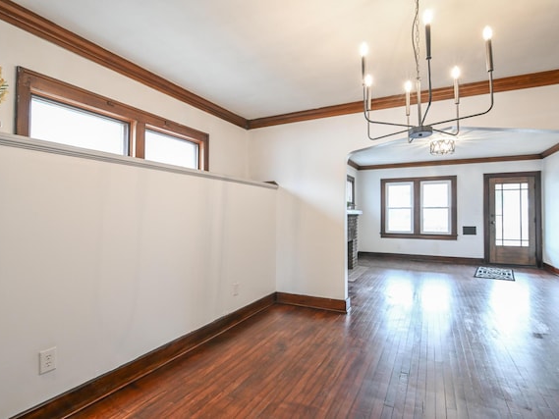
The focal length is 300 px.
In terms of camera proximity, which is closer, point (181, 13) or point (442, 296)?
point (181, 13)

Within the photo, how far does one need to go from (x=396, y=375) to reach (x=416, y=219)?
630 centimetres

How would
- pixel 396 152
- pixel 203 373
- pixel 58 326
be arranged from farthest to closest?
pixel 396 152 → pixel 203 373 → pixel 58 326

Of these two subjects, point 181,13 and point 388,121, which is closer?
point 181,13

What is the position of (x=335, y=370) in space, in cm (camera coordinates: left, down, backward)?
(-45, 129, -241)

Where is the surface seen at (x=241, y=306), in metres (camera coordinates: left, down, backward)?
(0.45, 1.14, -3.54)

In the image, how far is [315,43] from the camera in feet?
7.98

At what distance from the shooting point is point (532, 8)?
1.98 m

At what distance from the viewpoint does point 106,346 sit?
6.90ft

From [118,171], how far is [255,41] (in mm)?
1466

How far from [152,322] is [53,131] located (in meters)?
1.69

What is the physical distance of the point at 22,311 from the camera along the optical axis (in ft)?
5.53

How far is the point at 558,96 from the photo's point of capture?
288cm

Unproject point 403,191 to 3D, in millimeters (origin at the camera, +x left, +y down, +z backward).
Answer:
(-3376, -480, -8160)

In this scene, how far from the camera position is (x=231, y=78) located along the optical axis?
10.1 ft

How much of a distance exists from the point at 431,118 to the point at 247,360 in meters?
3.16

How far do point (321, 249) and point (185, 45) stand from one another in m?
2.76

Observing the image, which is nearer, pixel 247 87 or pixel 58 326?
pixel 58 326

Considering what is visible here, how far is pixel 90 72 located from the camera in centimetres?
254

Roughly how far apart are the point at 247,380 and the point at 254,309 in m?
1.51

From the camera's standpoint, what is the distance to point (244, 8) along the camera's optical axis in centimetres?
203

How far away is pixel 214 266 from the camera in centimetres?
313

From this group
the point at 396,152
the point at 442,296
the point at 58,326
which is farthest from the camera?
the point at 396,152
